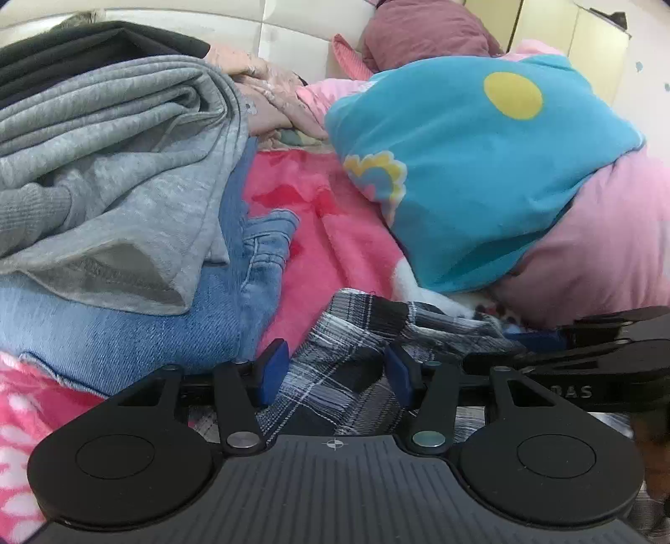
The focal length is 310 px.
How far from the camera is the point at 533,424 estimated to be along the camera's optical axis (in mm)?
61

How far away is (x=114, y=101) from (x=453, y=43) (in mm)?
781

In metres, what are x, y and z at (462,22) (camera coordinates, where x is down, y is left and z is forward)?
(-0.678, -0.337, 0.589)

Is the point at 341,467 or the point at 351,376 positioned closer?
the point at 341,467

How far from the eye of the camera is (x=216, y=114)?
7.83 inches

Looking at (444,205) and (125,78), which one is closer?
(125,78)

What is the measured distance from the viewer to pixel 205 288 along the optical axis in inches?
5.07

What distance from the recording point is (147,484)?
0.139 feet

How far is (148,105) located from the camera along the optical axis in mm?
146

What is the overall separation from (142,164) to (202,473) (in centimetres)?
16.2

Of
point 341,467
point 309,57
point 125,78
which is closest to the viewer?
point 341,467

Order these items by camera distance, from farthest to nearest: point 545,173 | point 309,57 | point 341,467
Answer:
point 309,57, point 545,173, point 341,467

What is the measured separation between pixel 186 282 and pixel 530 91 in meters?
0.307

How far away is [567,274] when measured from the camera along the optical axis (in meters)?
0.191

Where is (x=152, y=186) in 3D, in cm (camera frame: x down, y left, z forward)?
(-4.9, 10.3, 14.9)

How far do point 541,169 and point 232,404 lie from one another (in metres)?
0.256

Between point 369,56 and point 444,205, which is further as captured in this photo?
point 369,56

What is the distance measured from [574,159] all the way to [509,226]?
9.4 cm

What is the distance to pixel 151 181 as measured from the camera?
5.92 inches

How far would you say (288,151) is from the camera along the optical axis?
400 mm

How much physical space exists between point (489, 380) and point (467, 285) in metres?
0.156

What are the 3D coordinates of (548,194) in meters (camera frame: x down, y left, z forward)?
(-0.061, -0.163, 0.196)

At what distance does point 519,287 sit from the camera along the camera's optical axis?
222 millimetres
